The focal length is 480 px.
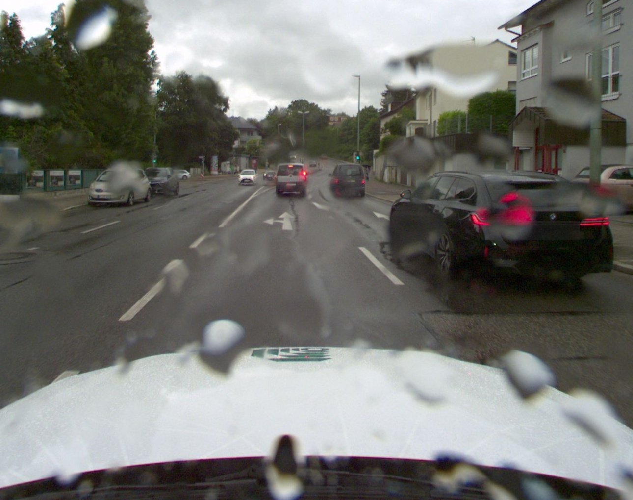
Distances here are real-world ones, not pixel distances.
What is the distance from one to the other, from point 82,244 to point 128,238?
1042 mm

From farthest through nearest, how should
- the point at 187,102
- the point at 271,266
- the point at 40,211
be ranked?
the point at 187,102, the point at 40,211, the point at 271,266

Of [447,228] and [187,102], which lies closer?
[447,228]

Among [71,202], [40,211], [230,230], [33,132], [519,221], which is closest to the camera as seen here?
[519,221]

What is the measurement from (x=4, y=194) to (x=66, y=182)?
13.2 feet

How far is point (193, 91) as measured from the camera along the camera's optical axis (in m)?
72.3

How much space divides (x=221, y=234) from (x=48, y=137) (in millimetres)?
13429

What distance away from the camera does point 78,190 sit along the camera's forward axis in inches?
908

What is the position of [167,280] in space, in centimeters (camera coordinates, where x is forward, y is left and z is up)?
(672, 212, -41)

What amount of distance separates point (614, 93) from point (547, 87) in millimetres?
4490

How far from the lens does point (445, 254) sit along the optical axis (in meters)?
6.57

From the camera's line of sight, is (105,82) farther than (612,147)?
Yes

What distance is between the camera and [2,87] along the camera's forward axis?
19092mm

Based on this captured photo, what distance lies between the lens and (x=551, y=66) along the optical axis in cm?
2399

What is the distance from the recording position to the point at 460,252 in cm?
577

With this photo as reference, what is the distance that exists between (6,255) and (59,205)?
11392 millimetres

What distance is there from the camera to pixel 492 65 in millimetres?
36078

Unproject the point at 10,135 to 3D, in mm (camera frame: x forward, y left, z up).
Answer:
(18687, 12969, 4714)

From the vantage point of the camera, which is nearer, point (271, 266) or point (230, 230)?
point (271, 266)

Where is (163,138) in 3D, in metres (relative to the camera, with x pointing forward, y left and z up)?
(71.27, 24.20, 17.09)

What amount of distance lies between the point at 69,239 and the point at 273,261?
5254mm

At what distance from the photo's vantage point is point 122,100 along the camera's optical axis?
2796 centimetres

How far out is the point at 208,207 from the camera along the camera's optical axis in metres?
18.8
